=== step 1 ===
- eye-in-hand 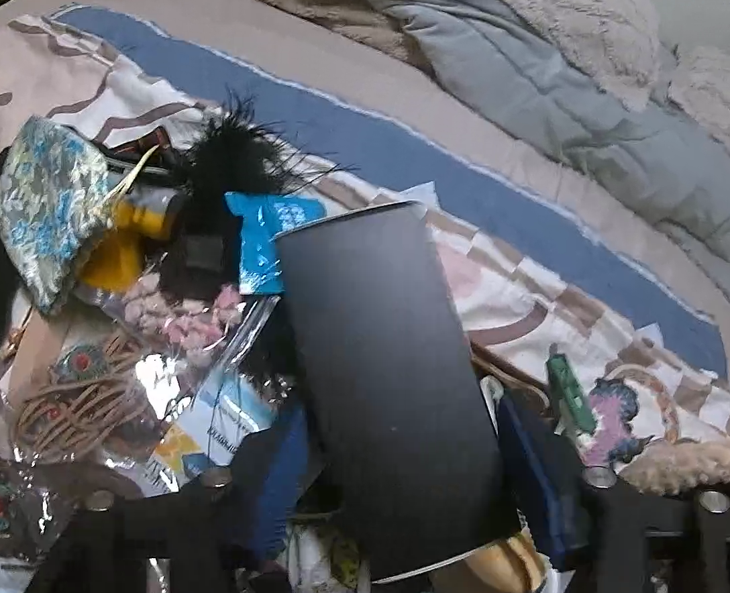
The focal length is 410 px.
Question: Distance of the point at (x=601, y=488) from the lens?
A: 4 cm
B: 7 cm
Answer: B: 7 cm

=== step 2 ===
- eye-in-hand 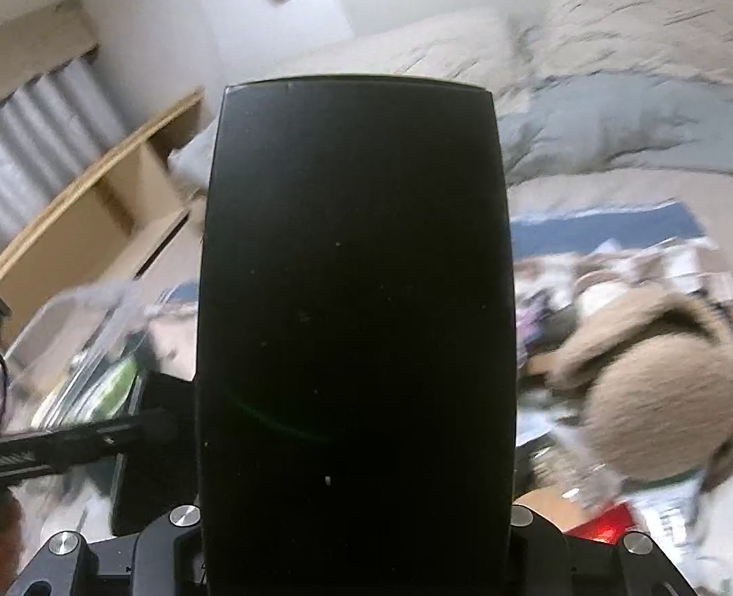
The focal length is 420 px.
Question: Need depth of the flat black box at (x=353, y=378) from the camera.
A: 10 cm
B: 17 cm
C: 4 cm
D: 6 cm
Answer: D: 6 cm

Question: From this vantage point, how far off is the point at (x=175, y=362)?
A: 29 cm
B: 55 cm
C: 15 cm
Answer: B: 55 cm

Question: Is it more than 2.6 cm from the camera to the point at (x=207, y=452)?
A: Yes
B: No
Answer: A: Yes

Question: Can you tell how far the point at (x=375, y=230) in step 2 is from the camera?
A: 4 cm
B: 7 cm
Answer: B: 7 cm

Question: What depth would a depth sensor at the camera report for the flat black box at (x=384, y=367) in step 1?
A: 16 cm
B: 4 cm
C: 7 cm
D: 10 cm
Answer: D: 10 cm

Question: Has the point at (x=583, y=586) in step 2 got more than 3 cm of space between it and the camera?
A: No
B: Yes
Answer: B: Yes

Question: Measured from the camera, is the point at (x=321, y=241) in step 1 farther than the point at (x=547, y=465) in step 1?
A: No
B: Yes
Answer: B: Yes

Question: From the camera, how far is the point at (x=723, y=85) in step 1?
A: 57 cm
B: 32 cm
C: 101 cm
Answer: B: 32 cm

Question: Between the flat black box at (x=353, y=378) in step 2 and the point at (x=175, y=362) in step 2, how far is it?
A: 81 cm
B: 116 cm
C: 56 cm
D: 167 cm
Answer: C: 56 cm

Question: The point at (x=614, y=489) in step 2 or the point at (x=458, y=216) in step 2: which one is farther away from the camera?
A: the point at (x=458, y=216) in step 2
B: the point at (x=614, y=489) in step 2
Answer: B: the point at (x=614, y=489) in step 2

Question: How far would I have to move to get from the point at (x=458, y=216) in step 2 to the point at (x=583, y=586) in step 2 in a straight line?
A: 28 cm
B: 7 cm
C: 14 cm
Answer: B: 7 cm

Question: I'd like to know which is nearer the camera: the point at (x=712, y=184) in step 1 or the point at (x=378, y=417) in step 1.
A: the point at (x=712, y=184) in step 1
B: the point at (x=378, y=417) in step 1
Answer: B: the point at (x=378, y=417) in step 1

